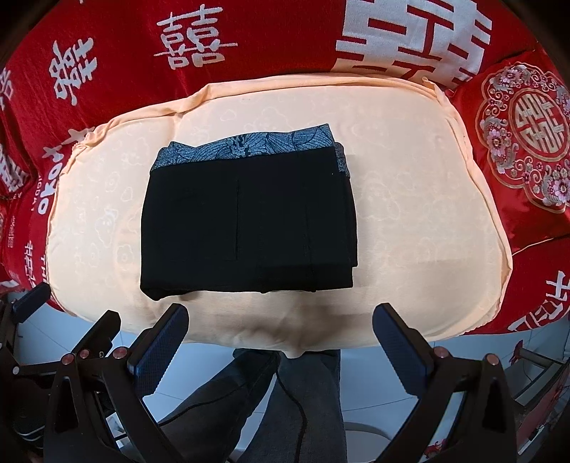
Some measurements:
farther from viewpoint point (368, 232) vs point (271, 101) - Point (271, 101).
farther from viewpoint point (125, 124) vs point (185, 152) - Point (125, 124).
point (445, 203) camera depth - 32.2 cm.
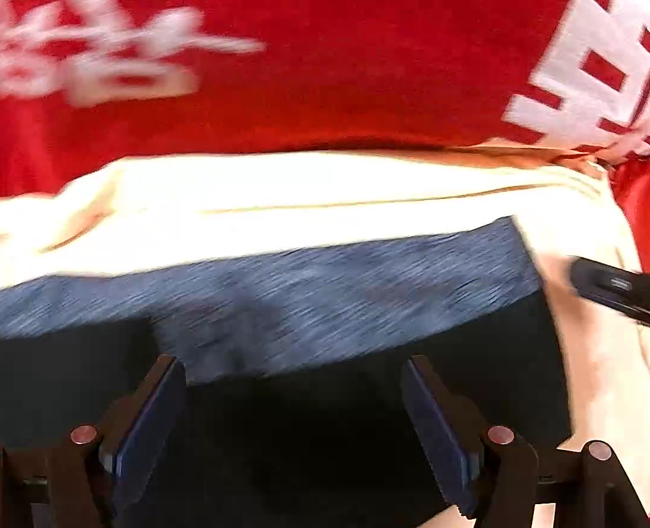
farther from viewpoint point (410, 445) vs point (459, 261) - Point (459, 261).
farther from viewpoint point (388, 133) vs point (326, 87) - Point (388, 133).
point (421, 134) camera depth - 24.3 cm.
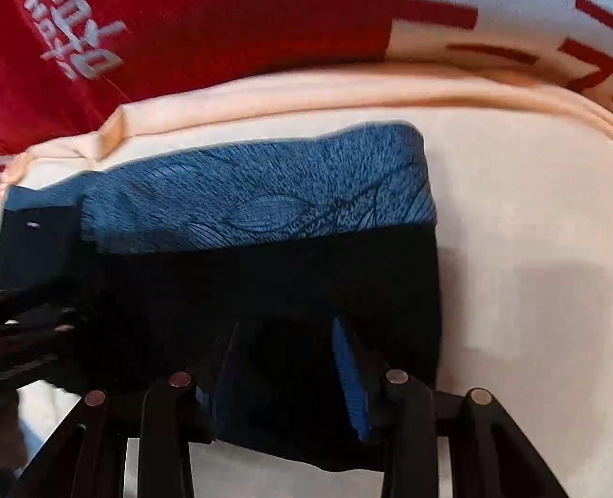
point (195, 33) camera depth - 15.1 cm.
